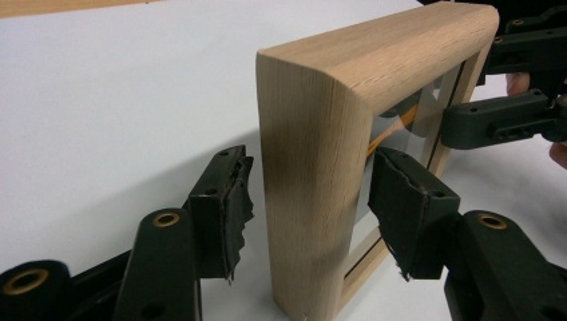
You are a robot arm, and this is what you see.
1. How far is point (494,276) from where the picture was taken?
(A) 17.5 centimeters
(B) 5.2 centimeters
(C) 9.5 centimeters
(B)
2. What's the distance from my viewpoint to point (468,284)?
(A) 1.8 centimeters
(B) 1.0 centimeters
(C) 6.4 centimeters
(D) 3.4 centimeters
(C)
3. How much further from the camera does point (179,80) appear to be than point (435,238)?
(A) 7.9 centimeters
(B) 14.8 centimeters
(B)
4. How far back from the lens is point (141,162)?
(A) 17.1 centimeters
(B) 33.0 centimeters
(A)
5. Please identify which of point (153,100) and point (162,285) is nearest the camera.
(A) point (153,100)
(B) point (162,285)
(B)
